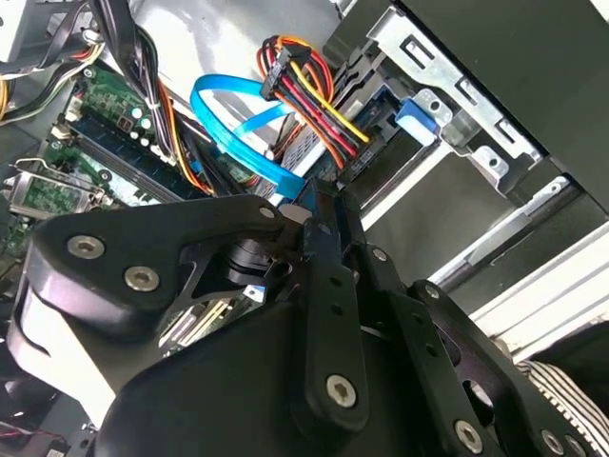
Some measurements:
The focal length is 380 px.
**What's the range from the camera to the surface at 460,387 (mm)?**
Roughly 77mm.

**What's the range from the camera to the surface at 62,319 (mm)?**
Roughly 65mm.

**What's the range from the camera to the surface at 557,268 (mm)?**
Roughly 375mm.

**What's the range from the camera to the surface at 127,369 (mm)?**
Roughly 65mm.

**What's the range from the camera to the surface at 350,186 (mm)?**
Roughly 170mm.

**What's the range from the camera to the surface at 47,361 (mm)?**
Roughly 71mm.

